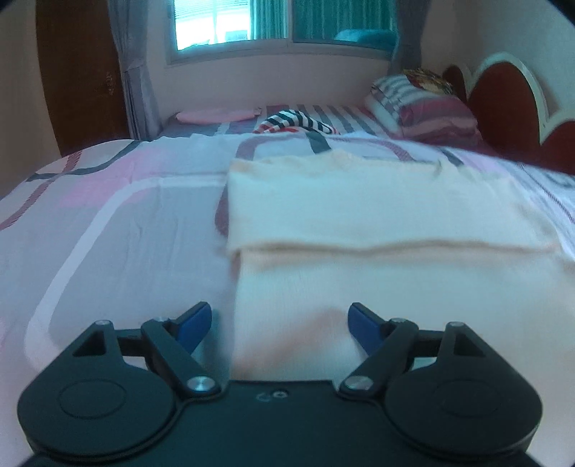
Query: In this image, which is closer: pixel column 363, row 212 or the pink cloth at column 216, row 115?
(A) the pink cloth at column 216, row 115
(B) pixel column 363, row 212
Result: B
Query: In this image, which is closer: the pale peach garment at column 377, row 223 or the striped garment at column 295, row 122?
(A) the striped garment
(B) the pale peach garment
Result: B
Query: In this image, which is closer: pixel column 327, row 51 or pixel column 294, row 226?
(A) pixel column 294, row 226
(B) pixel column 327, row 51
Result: A
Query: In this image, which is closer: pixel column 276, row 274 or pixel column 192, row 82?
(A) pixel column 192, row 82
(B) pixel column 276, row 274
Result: B
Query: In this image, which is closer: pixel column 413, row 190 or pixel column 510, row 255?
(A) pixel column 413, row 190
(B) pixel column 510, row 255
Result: B
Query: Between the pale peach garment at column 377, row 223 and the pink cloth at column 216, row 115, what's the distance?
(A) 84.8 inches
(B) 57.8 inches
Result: B
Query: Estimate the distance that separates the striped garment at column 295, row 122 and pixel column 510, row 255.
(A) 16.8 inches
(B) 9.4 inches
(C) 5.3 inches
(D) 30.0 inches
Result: D
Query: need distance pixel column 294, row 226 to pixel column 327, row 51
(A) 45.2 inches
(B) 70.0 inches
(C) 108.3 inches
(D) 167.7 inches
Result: B
